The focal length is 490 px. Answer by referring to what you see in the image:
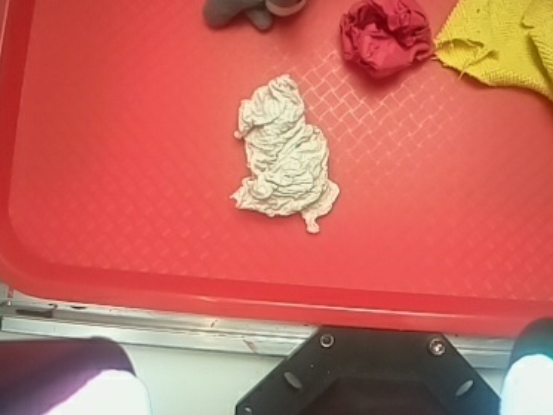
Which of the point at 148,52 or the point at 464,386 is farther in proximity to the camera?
the point at 148,52

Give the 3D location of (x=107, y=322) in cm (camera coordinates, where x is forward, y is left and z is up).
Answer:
(29.7, 10.1, -6.8)

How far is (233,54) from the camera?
0.960ft

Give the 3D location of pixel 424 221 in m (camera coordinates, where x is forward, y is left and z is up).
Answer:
(0.277, -0.085, -0.008)

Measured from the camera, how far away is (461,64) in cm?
27.4

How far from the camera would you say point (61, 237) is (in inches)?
11.80

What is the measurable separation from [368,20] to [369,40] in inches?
0.66

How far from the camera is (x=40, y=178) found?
0.30 m

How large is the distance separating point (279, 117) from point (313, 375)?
14.0cm

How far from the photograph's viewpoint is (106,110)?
0.984 ft

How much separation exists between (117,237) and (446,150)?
0.20 metres

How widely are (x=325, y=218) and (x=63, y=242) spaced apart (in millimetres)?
158

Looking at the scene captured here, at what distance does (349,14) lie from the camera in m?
0.27

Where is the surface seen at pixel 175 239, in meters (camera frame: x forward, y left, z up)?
(0.292, 0.059, -0.019)

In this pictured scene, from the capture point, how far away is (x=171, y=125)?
295 millimetres

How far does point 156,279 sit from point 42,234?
7.7 centimetres

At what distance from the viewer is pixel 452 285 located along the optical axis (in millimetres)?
274

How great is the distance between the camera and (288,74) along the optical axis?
289mm

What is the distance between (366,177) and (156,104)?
13.3 centimetres
